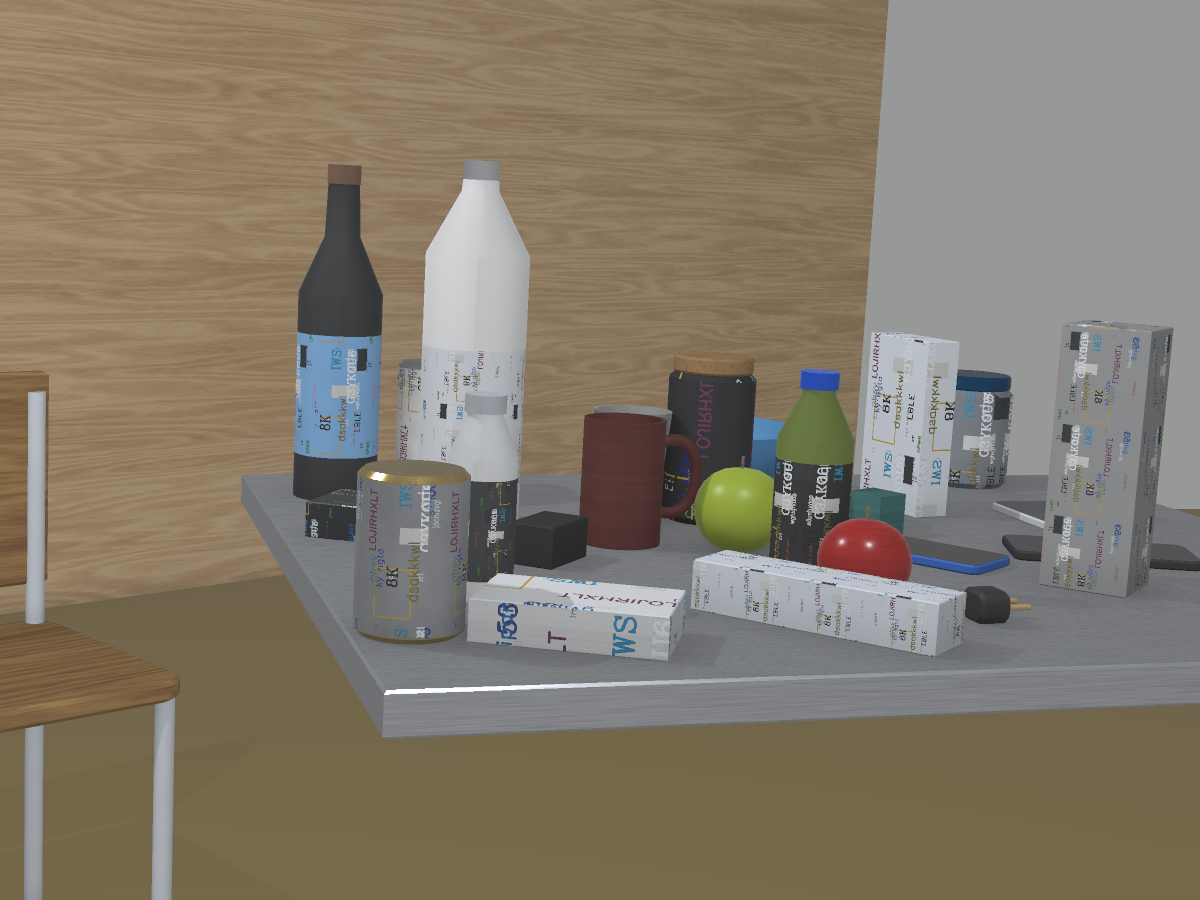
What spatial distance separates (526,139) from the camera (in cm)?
568.9

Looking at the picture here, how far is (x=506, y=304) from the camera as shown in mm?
1522

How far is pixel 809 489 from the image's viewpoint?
1.378 m

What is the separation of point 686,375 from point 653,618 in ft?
1.597

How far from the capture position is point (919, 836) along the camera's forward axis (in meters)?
3.431

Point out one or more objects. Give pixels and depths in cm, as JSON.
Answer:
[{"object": "box", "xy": [910, 419], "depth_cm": 173.3}]

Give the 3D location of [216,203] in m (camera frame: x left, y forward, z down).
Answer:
(1.033, 4.948, -0.664)

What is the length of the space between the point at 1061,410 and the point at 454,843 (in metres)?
2.066

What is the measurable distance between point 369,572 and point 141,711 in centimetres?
292.0

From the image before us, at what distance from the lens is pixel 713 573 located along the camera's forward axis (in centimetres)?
130.7

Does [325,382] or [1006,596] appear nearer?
[1006,596]

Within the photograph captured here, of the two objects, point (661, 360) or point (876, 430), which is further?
point (661, 360)

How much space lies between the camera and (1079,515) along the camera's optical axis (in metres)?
1.444

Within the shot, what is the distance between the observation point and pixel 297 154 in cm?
510.7

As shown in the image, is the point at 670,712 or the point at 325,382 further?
the point at 325,382

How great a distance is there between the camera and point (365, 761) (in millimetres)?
3690

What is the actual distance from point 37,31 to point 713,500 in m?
3.530

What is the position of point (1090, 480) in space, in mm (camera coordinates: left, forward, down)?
(-384, 1437, 24)
